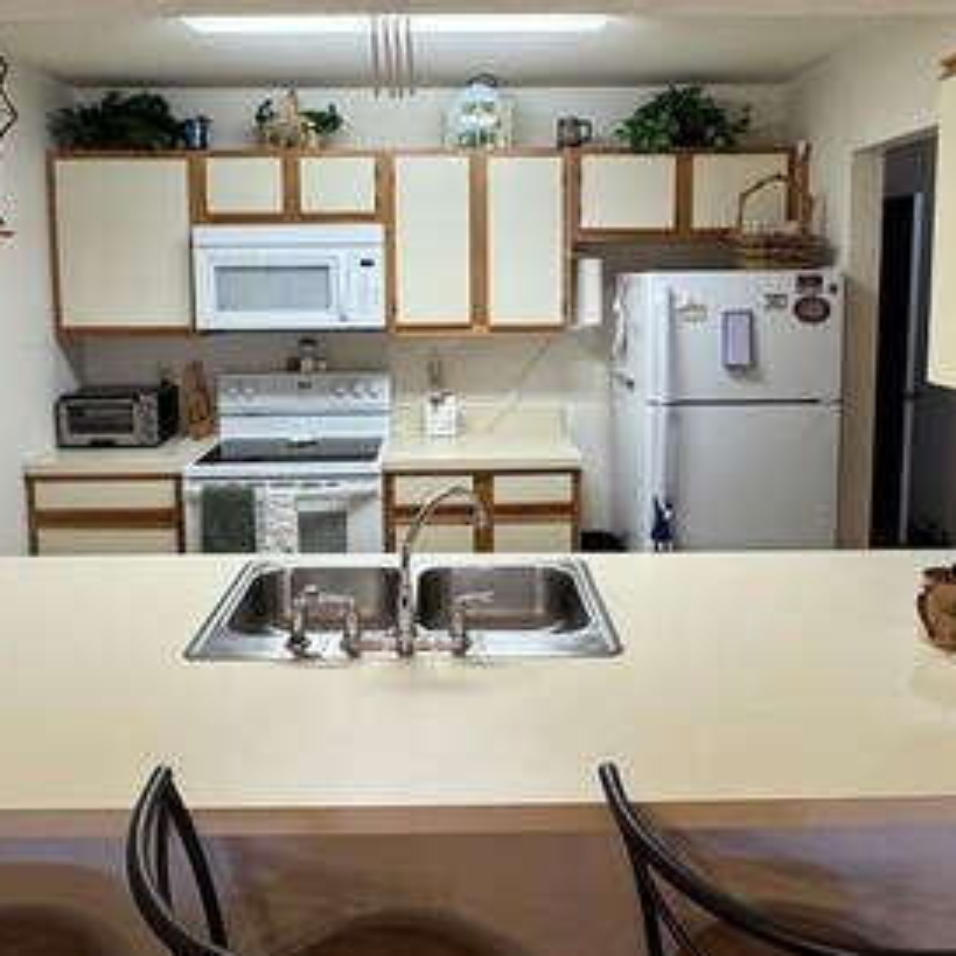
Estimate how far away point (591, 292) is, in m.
3.504
